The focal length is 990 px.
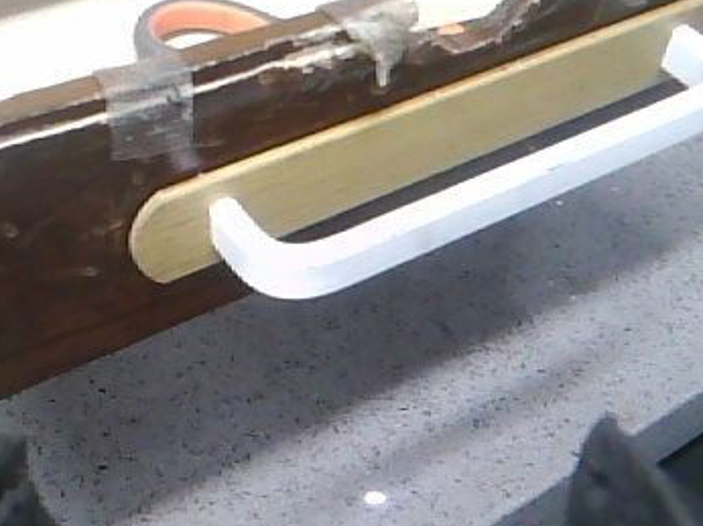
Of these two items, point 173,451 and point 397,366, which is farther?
point 397,366

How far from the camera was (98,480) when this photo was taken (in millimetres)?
363

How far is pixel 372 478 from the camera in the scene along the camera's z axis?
1.205 feet

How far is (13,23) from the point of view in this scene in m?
0.354

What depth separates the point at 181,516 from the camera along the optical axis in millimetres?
353

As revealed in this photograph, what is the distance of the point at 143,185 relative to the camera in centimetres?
23.1

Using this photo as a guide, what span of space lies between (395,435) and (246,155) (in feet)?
0.571

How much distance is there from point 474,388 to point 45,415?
0.556ft

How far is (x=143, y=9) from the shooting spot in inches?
14.17

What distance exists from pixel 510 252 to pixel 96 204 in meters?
0.267

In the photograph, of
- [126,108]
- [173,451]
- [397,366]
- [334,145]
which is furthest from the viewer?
[397,366]

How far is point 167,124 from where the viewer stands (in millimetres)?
224

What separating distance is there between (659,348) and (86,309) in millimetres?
260

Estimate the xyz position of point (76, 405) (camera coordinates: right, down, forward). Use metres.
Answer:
(-0.108, 0.056, 0.389)

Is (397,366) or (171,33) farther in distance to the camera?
(397,366)

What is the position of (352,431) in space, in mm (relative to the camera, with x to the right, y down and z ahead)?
(0, 65, 382)

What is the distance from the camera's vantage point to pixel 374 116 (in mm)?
251

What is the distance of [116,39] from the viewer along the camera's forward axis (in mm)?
351

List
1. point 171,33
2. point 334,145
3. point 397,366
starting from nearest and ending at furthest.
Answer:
point 334,145, point 171,33, point 397,366

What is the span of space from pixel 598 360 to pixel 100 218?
247 millimetres

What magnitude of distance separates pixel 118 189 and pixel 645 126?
139 millimetres

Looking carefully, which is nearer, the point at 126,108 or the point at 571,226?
the point at 126,108

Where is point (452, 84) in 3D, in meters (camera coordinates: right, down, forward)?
(0.026, -0.046, 0.261)
